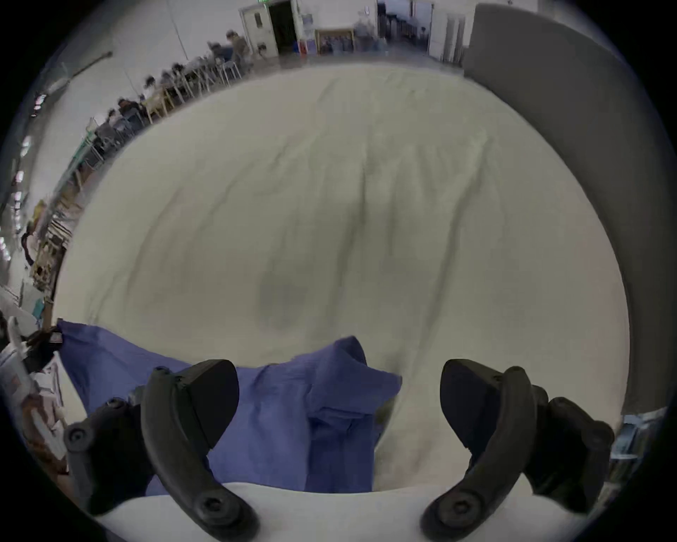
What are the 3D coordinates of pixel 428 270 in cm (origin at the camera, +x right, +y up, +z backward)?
(8.3, 0.1, -17.4)

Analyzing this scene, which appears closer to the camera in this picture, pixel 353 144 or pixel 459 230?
pixel 459 230

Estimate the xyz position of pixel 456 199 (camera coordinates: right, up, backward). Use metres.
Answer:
(0.143, 0.087, -0.205)

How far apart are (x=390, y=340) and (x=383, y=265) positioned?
0.07 metres

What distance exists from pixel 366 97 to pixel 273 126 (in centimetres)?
22.1

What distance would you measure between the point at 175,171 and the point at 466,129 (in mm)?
585

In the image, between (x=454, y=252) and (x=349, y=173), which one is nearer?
(x=454, y=252)

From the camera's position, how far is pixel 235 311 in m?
0.17

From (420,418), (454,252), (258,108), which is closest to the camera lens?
(420,418)

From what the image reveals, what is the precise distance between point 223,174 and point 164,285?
0.595 feet

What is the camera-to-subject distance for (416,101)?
0.33 metres

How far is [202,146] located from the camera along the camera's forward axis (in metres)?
0.31

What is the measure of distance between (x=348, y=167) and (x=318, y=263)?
0.14 m

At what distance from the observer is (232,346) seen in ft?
0.52

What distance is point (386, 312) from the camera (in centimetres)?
16.2

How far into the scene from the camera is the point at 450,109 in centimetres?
31.4

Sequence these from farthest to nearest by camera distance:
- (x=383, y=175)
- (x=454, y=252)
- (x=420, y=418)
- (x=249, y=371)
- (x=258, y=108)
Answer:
(x=258, y=108) > (x=383, y=175) > (x=454, y=252) > (x=249, y=371) > (x=420, y=418)

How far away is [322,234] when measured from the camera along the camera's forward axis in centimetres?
19.6

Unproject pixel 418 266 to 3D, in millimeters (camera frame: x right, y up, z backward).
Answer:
(74, 4, -176)

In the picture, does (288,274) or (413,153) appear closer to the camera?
(288,274)

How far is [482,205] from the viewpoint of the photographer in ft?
0.66

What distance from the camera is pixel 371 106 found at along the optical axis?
31.2 centimetres

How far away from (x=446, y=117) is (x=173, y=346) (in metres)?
0.58
